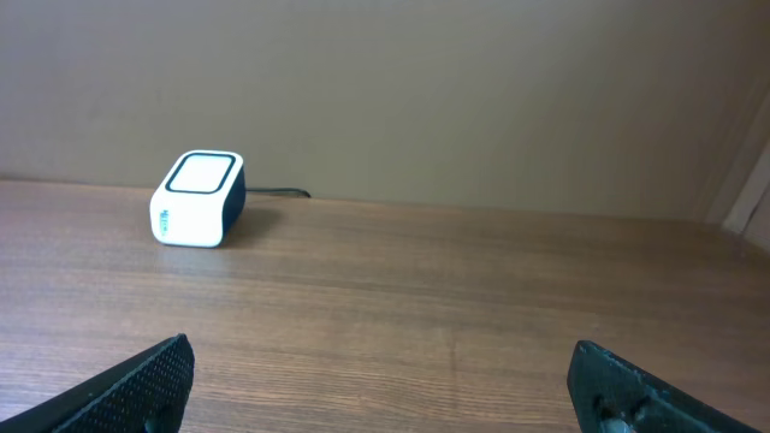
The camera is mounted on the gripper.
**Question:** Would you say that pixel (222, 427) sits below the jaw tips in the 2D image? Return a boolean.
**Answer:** True

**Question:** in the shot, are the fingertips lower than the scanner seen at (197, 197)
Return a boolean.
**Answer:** True

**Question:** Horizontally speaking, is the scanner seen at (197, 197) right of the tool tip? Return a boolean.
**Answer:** False

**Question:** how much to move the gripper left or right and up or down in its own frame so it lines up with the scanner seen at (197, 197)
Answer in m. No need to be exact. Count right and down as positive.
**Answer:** -0.22, 0.11

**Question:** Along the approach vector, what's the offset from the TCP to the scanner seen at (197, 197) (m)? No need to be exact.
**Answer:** 0.36

